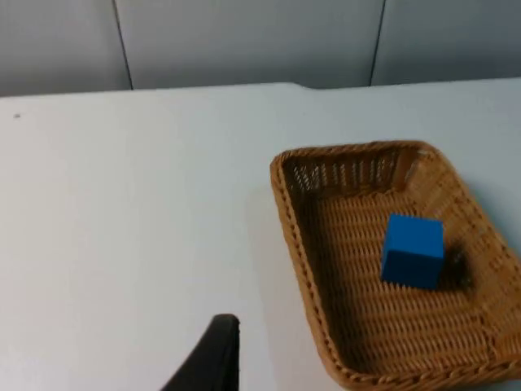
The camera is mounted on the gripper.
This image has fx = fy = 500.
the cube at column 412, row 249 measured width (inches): 2.1
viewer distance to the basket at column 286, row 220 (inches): 19.2
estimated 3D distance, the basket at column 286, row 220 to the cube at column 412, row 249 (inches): 4.7
